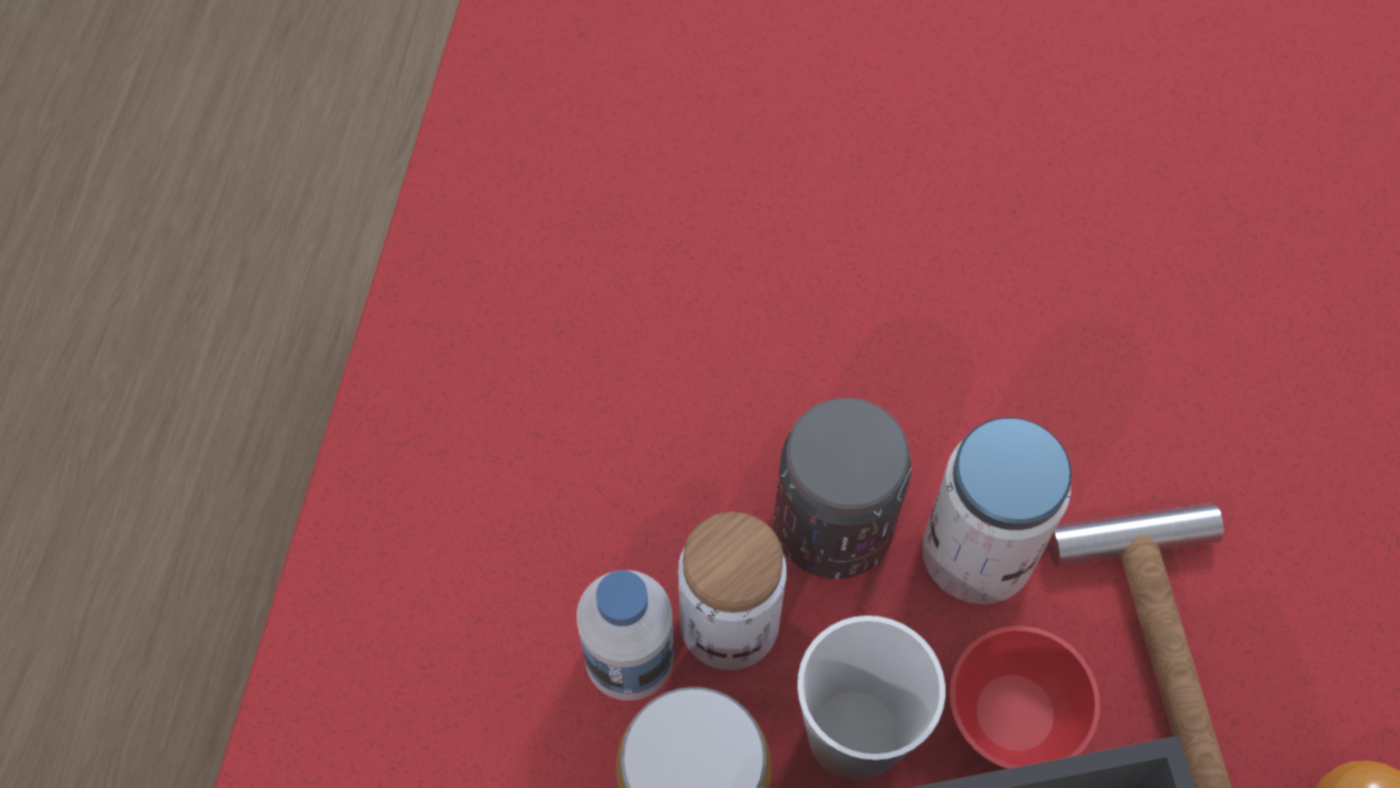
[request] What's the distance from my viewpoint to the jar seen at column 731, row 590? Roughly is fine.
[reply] 36 inches
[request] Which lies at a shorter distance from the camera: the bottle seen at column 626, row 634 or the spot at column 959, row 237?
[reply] The bottle seen at column 626, row 634
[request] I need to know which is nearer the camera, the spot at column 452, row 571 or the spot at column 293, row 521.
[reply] The spot at column 452, row 571
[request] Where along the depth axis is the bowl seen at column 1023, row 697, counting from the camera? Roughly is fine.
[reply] 40 inches
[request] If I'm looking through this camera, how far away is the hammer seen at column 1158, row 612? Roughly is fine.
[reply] 40 inches
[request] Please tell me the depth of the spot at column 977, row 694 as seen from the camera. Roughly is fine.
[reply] 40 inches
